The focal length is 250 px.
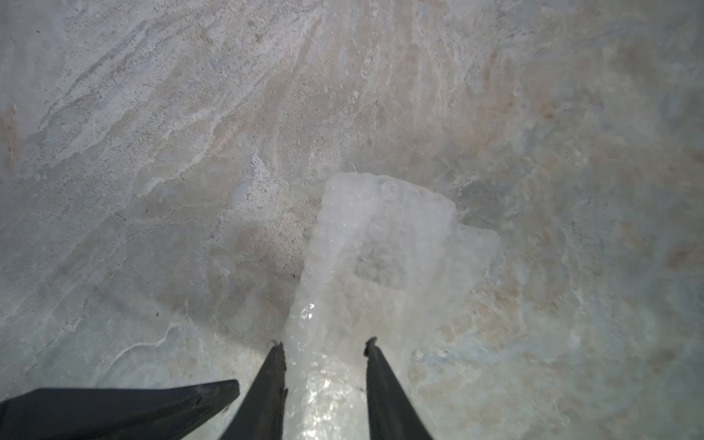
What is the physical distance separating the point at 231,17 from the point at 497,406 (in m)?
0.343

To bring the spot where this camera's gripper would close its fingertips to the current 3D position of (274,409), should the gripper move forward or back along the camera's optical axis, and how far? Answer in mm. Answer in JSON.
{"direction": "back", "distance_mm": 21}

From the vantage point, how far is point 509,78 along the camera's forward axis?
0.588 feet

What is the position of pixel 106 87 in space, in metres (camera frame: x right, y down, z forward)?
(-0.201, -0.108, 0.214)

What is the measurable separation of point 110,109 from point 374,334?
0.275 m

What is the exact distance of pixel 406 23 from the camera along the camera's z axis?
0.188 m

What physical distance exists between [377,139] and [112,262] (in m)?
0.239

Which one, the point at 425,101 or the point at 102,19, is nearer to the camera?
the point at 425,101

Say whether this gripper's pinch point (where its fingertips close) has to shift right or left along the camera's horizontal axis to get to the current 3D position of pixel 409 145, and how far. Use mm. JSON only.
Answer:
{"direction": "right", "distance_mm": 53}

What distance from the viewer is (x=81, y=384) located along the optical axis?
0.207 metres

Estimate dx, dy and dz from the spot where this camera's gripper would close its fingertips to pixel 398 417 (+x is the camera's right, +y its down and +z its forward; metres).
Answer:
(0.015, -0.005, -0.033)

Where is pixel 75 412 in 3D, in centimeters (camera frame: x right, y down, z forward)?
(-9.8, 6.7, 9.2)

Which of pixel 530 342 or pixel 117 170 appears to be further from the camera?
pixel 117 170

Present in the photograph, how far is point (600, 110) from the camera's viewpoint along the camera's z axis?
17.2 centimetres

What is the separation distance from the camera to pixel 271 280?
193 millimetres

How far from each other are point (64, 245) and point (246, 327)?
176mm

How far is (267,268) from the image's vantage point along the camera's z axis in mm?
194

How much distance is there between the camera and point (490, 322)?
0.571ft

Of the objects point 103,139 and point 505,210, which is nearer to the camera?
point 505,210

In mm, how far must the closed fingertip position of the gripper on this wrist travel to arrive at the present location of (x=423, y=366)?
114

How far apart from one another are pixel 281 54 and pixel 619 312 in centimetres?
29.9

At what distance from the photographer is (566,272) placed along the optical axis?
170 mm

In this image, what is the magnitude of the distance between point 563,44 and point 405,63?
11.1 centimetres

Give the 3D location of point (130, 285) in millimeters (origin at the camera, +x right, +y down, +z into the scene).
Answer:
(-172, 50, 206)

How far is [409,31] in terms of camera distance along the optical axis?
0.616 ft
